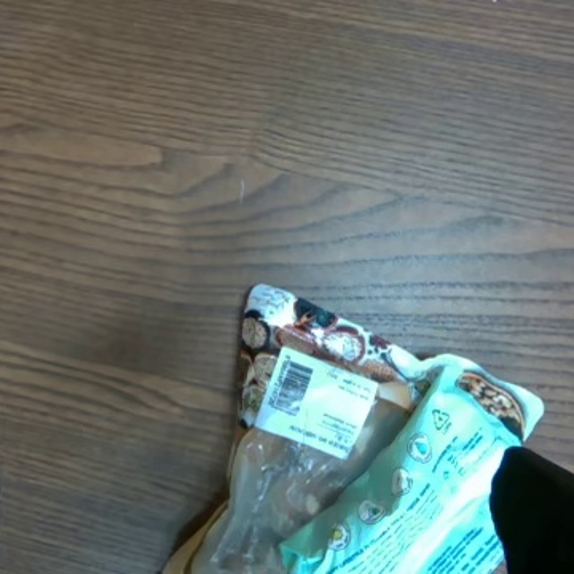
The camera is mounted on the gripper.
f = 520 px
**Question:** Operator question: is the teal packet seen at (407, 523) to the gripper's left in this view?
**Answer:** no

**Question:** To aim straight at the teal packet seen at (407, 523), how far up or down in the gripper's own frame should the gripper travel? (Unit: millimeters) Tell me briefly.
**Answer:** The teal packet seen at (407, 523) is 116 mm down.

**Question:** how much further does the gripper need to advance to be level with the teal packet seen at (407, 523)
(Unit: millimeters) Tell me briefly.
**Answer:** 84 mm in the pointing direction.

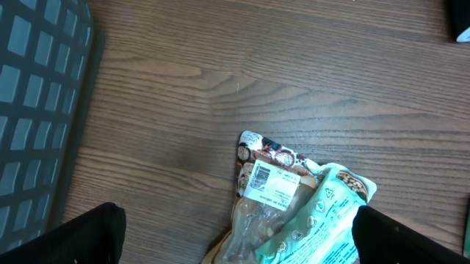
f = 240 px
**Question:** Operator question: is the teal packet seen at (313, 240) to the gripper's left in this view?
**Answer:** no

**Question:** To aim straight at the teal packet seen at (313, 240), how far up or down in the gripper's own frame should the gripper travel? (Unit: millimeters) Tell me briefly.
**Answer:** The teal packet seen at (313, 240) is 116 mm down.

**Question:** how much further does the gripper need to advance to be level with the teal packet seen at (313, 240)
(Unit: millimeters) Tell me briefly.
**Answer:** 84 mm in the pointing direction.

